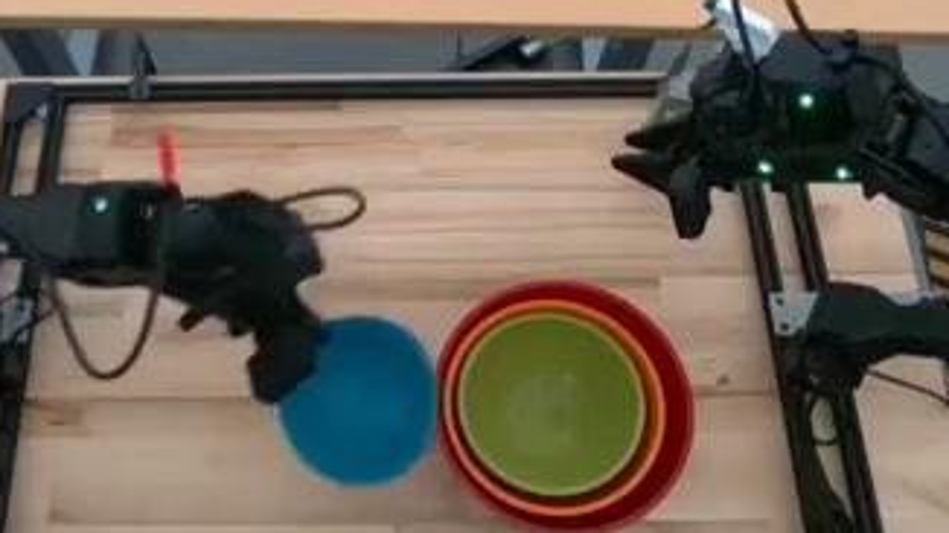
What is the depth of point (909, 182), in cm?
67.1
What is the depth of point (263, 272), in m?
0.764
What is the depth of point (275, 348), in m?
0.754
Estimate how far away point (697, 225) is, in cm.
74.2
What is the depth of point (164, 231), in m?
0.703
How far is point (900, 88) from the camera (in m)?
0.700
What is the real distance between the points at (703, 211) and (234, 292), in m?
0.384
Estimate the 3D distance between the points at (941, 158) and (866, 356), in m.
0.305
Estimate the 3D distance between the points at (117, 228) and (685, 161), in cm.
44.7
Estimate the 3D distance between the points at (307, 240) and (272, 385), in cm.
12.1
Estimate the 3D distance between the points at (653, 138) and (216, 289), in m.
0.414
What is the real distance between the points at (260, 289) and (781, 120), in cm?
44.5
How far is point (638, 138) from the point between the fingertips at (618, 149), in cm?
2.2
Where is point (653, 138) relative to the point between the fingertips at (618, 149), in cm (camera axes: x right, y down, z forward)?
3.1, -1.0, -0.3
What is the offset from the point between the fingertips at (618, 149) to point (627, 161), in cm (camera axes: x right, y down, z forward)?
0.0, 1.3, -3.1
